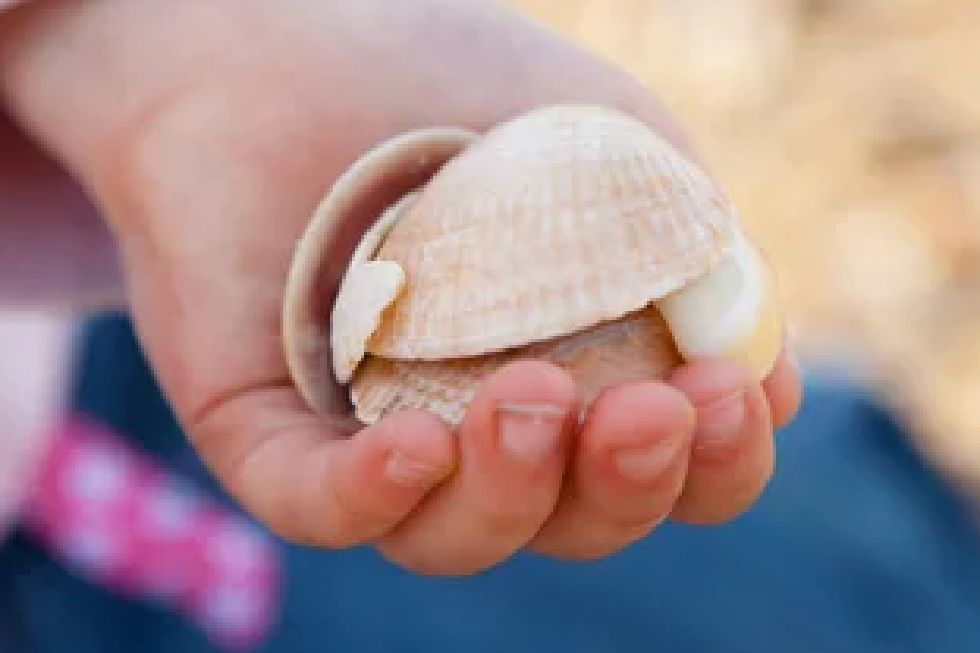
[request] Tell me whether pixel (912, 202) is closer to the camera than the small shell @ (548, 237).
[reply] No.
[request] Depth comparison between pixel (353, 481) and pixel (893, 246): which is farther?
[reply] Pixel (893, 246).
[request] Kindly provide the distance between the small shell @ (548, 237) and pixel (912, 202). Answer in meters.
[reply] 0.293 m.
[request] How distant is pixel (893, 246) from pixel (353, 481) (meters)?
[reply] 0.316 m.
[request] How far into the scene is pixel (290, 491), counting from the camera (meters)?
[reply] 0.234 m.
